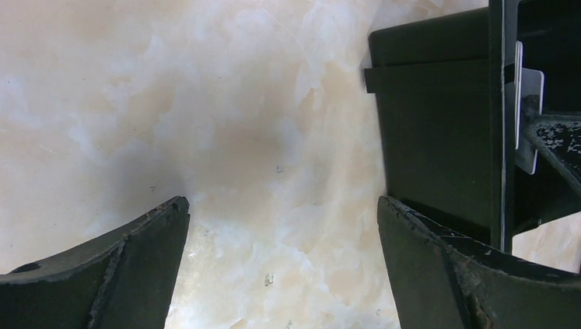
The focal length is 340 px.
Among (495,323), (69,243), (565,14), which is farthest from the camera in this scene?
(565,14)

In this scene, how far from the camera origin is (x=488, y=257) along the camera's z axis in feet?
0.282

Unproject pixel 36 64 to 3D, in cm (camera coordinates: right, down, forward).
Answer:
(-9.0, -3.6, 11.6)

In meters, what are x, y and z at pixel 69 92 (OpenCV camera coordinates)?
(-0.083, -0.027, 0.122)

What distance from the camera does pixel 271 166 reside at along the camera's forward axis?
17.5 centimetres

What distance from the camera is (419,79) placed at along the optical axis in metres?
0.170

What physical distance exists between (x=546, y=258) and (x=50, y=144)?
484 mm

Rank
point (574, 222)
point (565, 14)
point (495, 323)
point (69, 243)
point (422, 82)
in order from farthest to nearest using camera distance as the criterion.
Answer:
point (574, 222) > point (565, 14) > point (422, 82) > point (69, 243) > point (495, 323)

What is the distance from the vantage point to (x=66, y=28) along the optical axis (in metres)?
0.118

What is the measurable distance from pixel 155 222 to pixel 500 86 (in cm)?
14.0

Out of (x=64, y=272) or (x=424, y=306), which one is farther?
(x=424, y=306)

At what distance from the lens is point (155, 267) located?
0.360ft

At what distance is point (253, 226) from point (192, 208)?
1.38 inches

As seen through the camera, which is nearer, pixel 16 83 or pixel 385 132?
pixel 16 83

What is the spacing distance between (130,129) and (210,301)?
0.094m

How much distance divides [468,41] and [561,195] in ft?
0.492

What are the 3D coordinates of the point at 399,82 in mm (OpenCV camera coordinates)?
(58, -44, 181)

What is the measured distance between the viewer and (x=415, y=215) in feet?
0.408

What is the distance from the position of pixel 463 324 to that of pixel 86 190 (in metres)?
0.135

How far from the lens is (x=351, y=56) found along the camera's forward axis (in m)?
0.189

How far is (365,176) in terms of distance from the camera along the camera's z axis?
8.35 inches

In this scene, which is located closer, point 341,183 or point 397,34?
point 397,34

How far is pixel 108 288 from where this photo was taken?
0.081 metres
